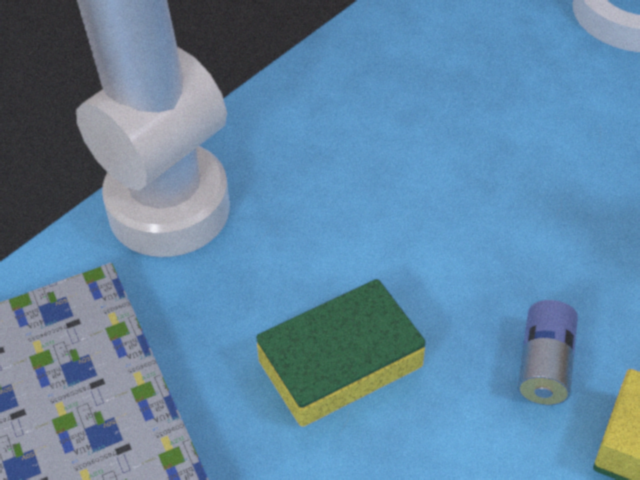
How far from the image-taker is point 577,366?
0.723 metres

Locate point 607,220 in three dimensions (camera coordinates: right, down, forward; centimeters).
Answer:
(21.1, -1.4, 80.2)

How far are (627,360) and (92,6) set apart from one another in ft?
1.346

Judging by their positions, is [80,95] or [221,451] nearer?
[221,451]

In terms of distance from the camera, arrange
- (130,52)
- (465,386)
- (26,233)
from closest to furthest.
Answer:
(130,52)
(465,386)
(26,233)

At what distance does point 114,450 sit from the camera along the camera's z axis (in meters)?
0.660

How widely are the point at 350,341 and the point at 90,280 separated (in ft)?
0.604

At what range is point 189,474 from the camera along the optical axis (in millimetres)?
649

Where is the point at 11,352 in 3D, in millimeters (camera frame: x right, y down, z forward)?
(-199, 73, 706)

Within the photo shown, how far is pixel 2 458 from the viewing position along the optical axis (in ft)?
2.158

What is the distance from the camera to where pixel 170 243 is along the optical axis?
0.770m

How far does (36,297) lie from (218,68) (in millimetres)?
1366

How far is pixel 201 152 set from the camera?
0.803 metres

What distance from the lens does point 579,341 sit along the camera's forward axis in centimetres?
73.5

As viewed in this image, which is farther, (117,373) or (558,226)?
(558,226)

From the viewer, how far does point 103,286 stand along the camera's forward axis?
739 millimetres

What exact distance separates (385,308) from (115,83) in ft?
0.741
